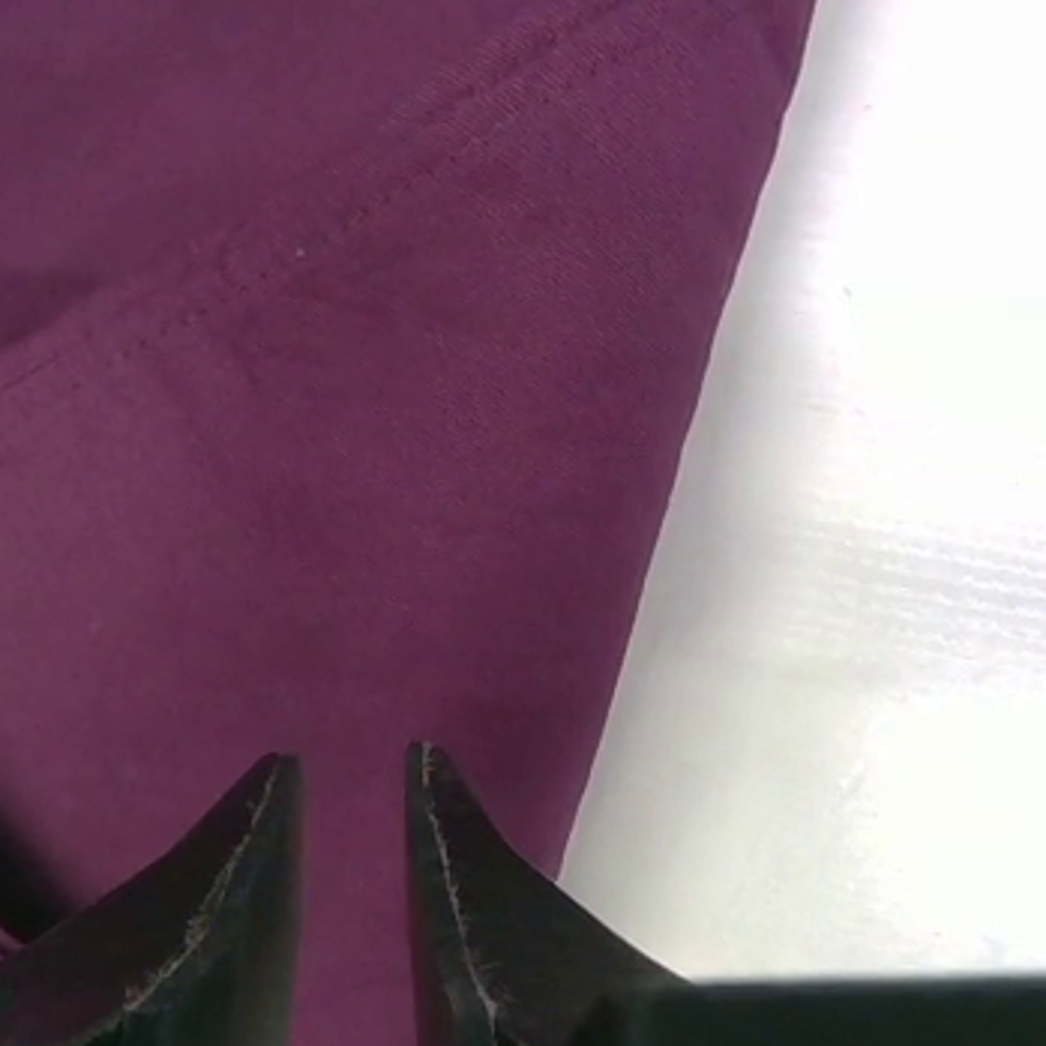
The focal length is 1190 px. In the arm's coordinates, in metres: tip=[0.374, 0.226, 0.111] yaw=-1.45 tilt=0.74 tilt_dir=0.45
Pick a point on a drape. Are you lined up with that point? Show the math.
Drape: pixel (178, 199)
Spot straight below the gripper: (452, 688)
Error right in the image ~ -0.057 m
Error up in the image ~ 0.086 m
Image right, in the arm's axes = (cos(yaw), sin(yaw)) = (cos(-1.45), sin(-1.45)) = (0.121, -0.993)
Image up, in the arm's axes = (-sin(yaw), cos(yaw)) = (0.993, 0.121)
Move = error right * image right + error up * image up = -0.057 * (0.121, -0.993) + 0.086 * (0.993, 0.121) = (0.079, 0.067) m
New position = tip + move = (0.374, 0.226) + (0.079, 0.067) = (0.453, 0.293) m
Distance to move = sqrt(0.079**2 + 0.067**2) = 0.104 m
Lined up (within 0.02 m)? 0.104 >= 0.02, so no
